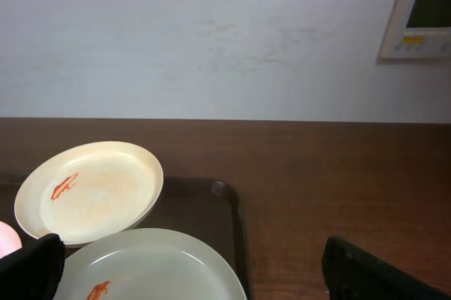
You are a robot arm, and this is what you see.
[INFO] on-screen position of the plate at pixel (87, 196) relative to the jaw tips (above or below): above
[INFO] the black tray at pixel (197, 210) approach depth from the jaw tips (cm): 22
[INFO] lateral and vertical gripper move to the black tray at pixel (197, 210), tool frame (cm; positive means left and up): -1, -15
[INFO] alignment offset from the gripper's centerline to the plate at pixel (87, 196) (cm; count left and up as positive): 14, -14
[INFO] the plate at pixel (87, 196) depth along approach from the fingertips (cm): 23
